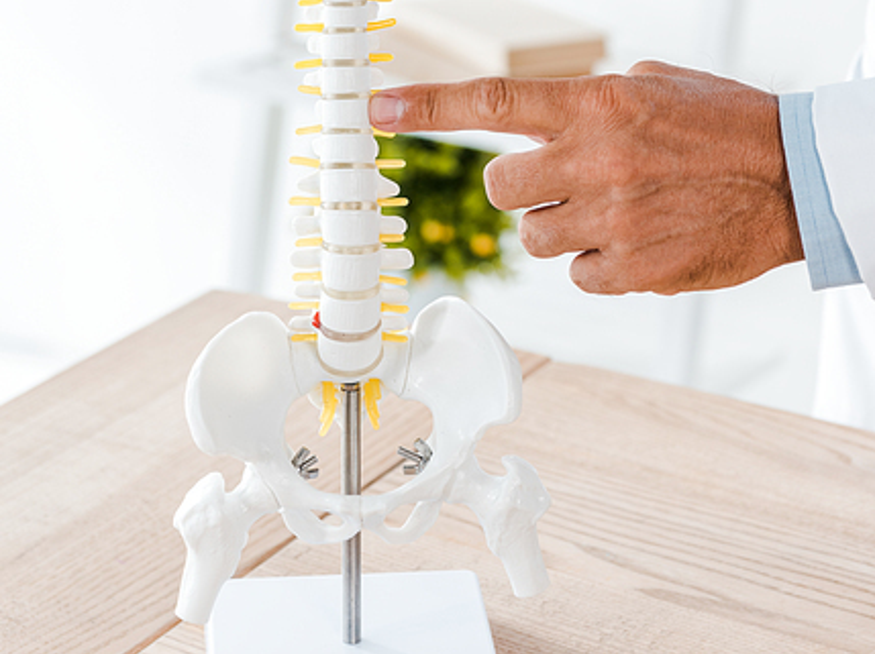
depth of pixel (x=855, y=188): 1021 mm
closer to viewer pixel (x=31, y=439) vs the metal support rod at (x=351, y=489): The metal support rod at (x=351, y=489)
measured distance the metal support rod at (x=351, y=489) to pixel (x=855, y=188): 240 mm
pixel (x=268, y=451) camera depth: 1002 mm
